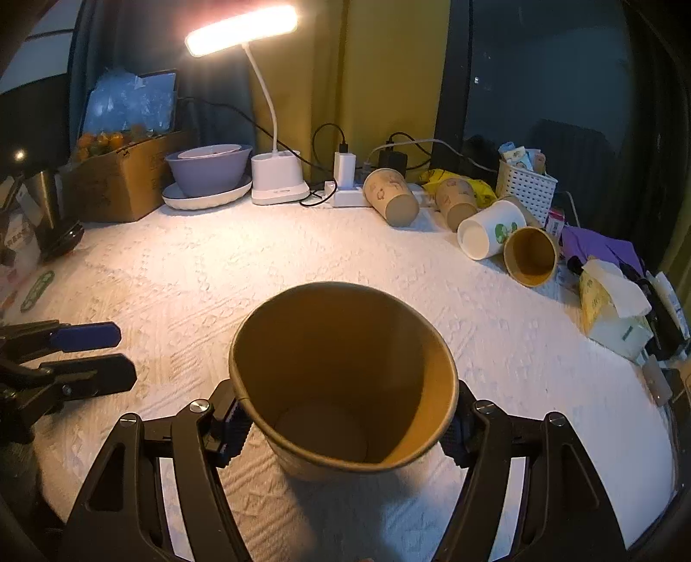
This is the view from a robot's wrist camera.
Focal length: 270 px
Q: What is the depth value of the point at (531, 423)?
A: In camera coordinates, the point at (531, 423) has a depth of 6.4 cm.
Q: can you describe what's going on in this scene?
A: a black gripper is holding a brown paper cup over a table with a white textured cover. more paper cups lie on their sides toward the back right, near a white basket and a tissue box. a lit desk lamp, a purple bowl and a cardboard box sit along the back, in front of curtains.
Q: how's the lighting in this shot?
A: it's fairly dim around the edges, with a bright warm glow near the top.
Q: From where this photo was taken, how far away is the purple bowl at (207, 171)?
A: The photo places the purple bowl at (207, 171) at a depth of 36.4 cm.
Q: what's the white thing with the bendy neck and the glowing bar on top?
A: a desk lamp
